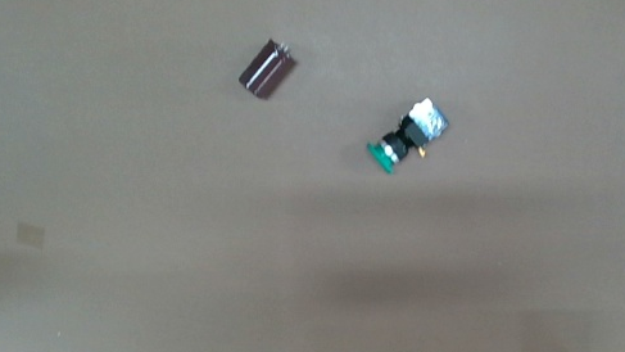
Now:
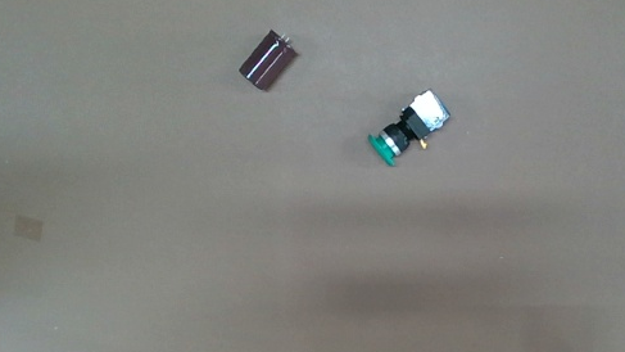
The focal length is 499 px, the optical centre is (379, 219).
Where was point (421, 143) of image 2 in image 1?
[420, 151]
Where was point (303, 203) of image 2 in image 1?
[303, 210]
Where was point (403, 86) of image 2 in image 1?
[402, 94]
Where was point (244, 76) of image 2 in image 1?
[243, 85]
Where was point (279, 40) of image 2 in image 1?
[278, 49]
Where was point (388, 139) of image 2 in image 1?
[387, 147]
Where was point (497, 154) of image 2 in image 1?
[495, 162]
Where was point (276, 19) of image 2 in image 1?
[275, 28]
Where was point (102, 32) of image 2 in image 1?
[101, 41]
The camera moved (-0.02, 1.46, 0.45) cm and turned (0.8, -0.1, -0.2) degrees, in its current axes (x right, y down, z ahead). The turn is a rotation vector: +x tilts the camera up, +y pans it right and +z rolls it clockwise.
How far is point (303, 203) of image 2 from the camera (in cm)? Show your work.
Match in image 1: (303, 210)
Lens distortion: small
Without the rotation = (303, 210) rotated by (-0.8, 0.1, 0.2) degrees = (304, 217)
Shift in y = 217 - 203 = 14 px
Pixels from centre = 217 - 219 = -2 px
Depth = (focal length * move down - pixels from centre * move ahead) / shift = (499 * 1.46 - (-2) * 0.45) / 14 = (728.54 - (-0.9)) / 14 = 729.44 / 14 = 52.1 cm
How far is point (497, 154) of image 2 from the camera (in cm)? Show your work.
Match in image 1: (495, 162)
Lens distortion: small
Without the rotation = (495, 162) rotated by (-0.8, 0.1, 0.2) degrees = (496, 169)
Shift in y = 169 - 154 = 15 px
Pixels from centre = 169 - 219 = -50 px
Depth = (focal length * move down - pixels from centre * move ahead) / shift = (499 * 1.46 - (-50) * 0.45) / 15 = (728.54 - (-22.5)) / 15 = 751.04 / 15 = 50.1 cm
